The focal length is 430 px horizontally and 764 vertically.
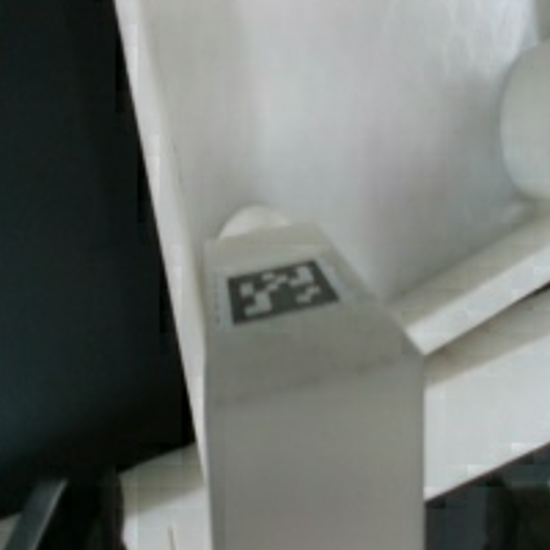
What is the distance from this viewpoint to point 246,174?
0.519 feet

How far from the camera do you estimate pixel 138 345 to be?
157 millimetres

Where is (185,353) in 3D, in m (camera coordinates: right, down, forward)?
(-0.026, 0.013, 0.126)

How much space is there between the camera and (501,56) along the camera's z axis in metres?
0.167

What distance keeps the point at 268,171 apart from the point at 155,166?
4.9 centimetres

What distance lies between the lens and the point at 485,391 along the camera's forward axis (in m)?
0.142

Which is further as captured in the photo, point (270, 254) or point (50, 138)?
point (50, 138)

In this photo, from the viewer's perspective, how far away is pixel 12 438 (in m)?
0.153

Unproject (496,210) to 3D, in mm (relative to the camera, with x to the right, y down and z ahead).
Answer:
(86, -14, 170)

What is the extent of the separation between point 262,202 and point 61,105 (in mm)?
72

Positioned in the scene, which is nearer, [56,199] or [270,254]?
[270,254]

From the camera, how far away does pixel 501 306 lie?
14.1 cm

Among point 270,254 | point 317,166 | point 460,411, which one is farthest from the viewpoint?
point 317,166

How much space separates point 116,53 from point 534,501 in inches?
5.58

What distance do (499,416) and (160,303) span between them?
0.384 feet

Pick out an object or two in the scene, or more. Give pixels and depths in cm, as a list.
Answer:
- tagged leg (306, 394): 5.7 cm
- slab (375, 119): 16.3 cm

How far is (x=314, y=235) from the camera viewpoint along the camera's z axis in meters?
0.110

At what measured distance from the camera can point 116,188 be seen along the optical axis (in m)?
0.154
